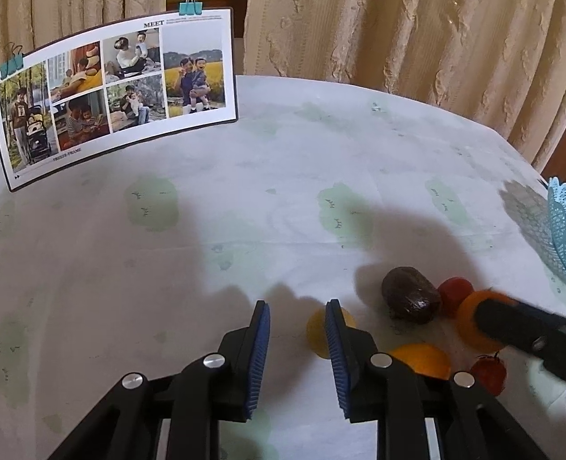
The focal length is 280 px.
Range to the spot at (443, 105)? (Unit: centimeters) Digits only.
70.4

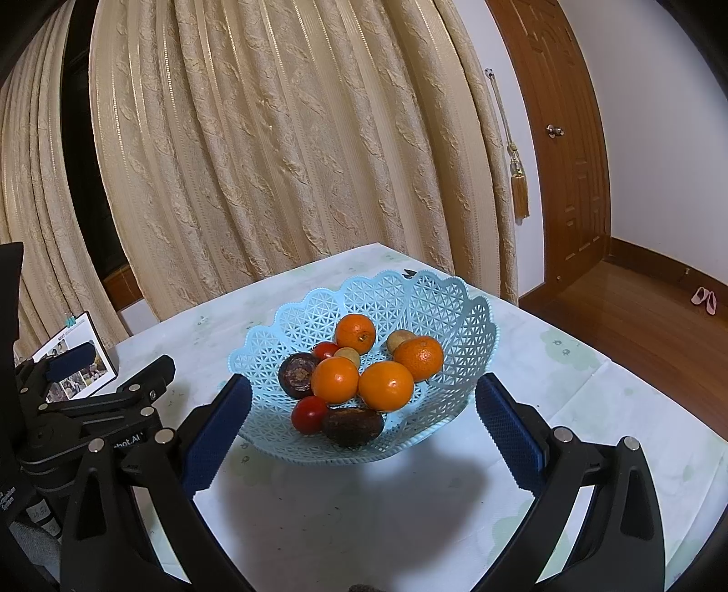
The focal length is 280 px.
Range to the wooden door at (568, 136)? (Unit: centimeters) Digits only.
104.3

